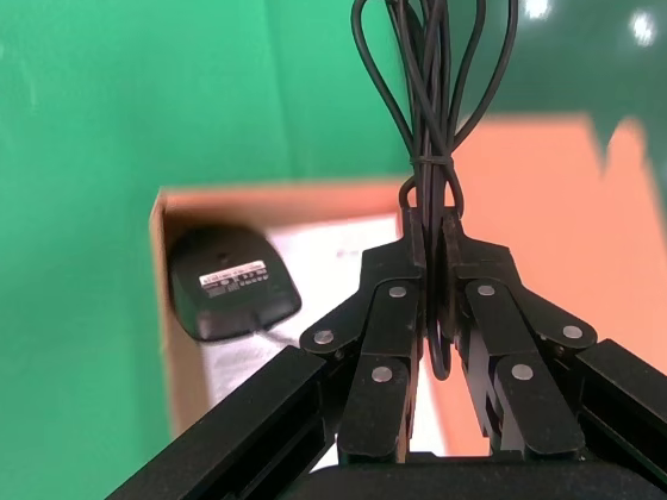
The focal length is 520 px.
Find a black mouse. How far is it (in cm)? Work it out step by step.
Pixel: (236, 297)
Edges: (171, 292), (286, 269)
Size in the image = √((286 − 171)² + (292 − 269)²) = 117 px
Physical size ≈ 6.1 cm
Depth = focal length × physical size ÷ size in the image = 520 × 6.1 ÷ 117 = 27.1 cm
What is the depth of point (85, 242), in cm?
28.8
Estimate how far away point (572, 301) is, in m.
0.376
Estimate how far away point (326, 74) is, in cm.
40.7
